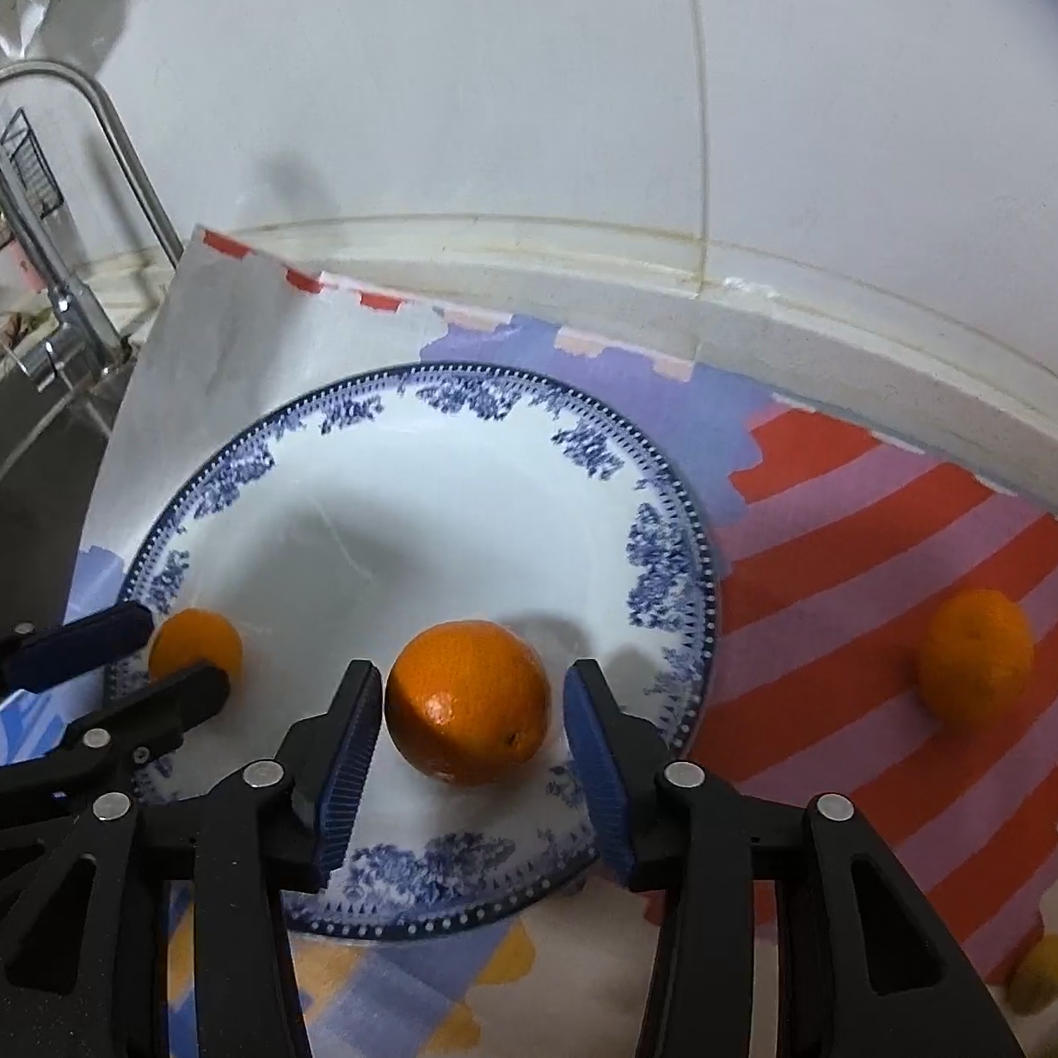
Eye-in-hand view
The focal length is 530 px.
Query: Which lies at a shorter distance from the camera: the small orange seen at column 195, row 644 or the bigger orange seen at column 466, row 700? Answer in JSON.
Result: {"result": "bigger orange"}
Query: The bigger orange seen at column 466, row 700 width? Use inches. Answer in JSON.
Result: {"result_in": 1.5}
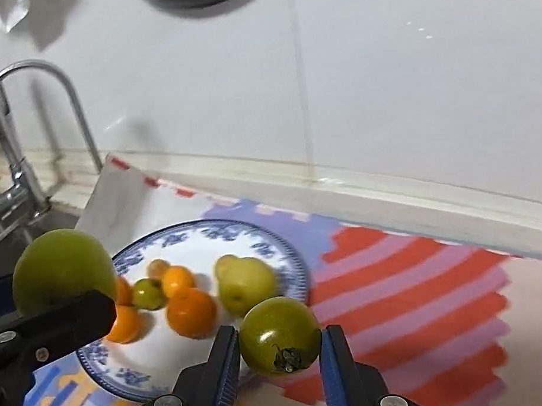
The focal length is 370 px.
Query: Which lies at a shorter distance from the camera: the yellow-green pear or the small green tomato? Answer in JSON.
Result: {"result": "small green tomato"}
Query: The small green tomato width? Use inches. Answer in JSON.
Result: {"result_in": 1.1}
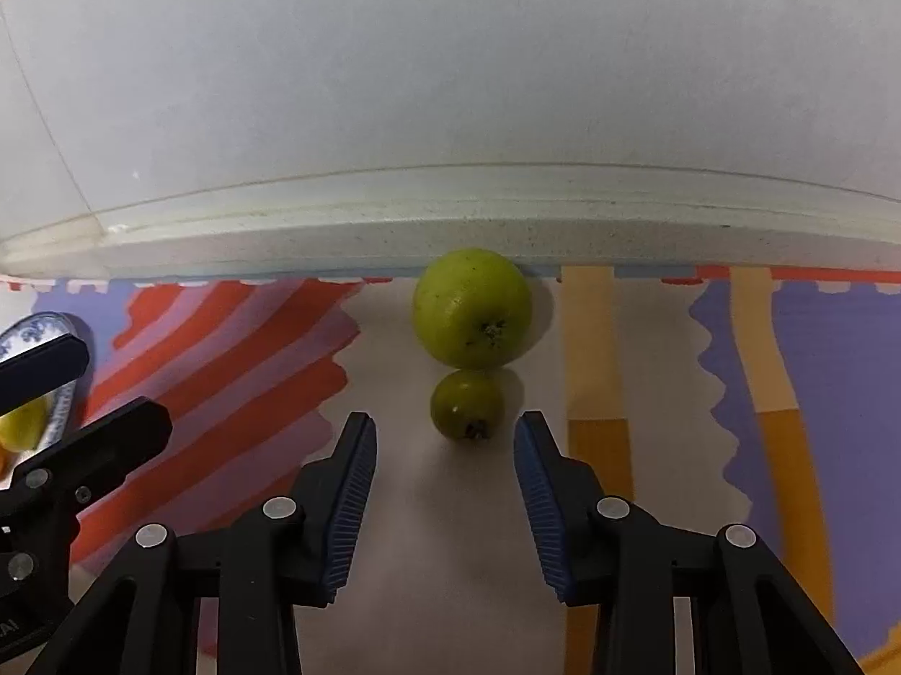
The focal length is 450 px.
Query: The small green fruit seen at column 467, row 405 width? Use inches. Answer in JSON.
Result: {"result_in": 1.1}
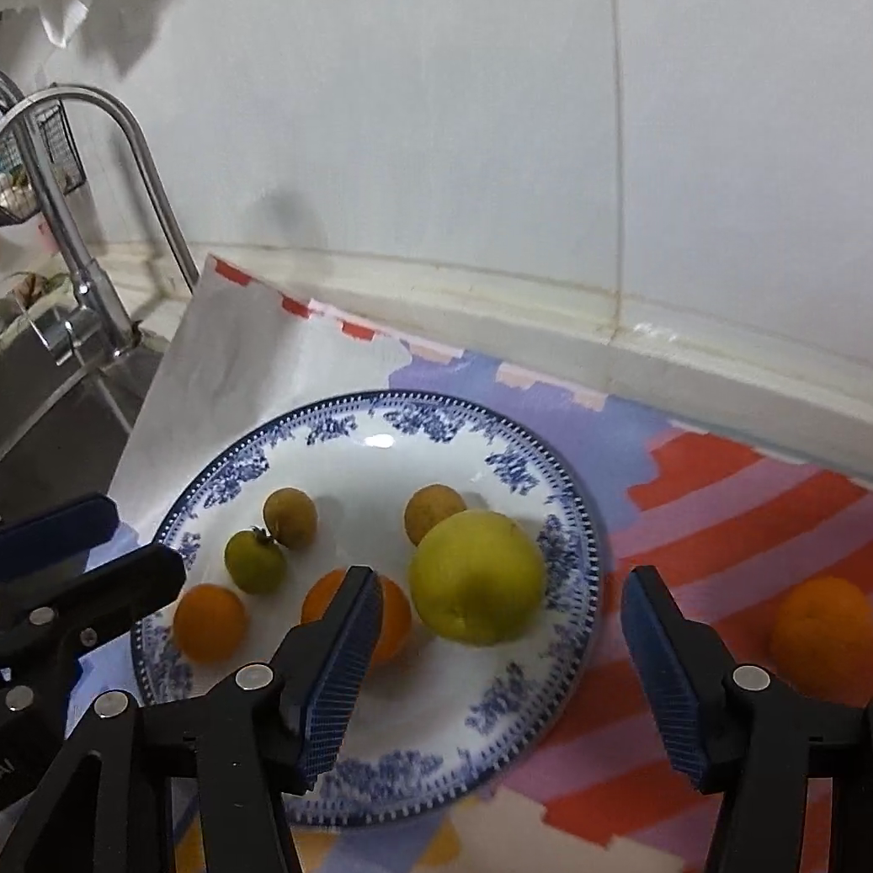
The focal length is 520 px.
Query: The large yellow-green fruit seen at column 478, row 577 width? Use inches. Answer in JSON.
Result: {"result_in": 1.9}
